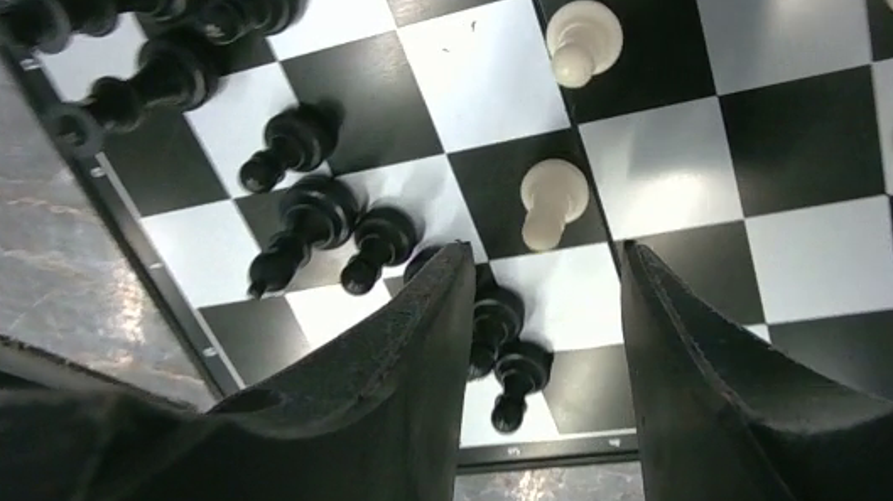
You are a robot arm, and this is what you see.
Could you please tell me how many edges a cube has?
A cube has 12 edges.
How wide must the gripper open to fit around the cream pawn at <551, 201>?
The width of the cream pawn at <551, 201> is 1.5 cm.
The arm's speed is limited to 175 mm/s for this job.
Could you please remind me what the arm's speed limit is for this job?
The arm's speed limit is 175 mm/s.
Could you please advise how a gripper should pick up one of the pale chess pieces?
Gently, from above, avoiding neighbouring pieces.
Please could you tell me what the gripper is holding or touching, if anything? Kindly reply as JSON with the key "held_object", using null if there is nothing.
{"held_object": null}
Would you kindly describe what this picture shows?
A dark two-fingered gripper is seen from above over a black-and-white chessboard with several black pieces and a few cream ones, on a grey marbled surface.
